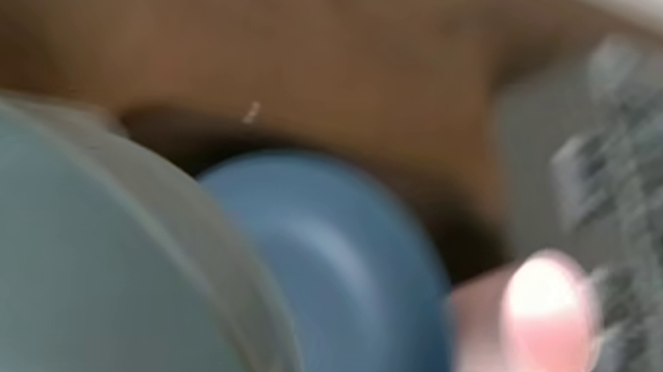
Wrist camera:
1. Compute the depth of the spot at pixel [161, 46] in camera coordinates.
About 39.1 centimetres
2. For this image, is the camera closer to the spot at pixel [132, 89] or not, when compared with the spot at pixel [320, 94]? Return a boolean.
True
3. Where along the depth axis is the spot at pixel [104, 69], counting from the camera?
About 36.7 centimetres
4. Judging by depth only, is the spot at pixel [405, 202] nearer to the viewer than the spot at pixel [305, 198]? Return a boolean.
False
5. If I'm looking through this camera, how far away is the spot at pixel [450, 367]?
About 37.5 centimetres
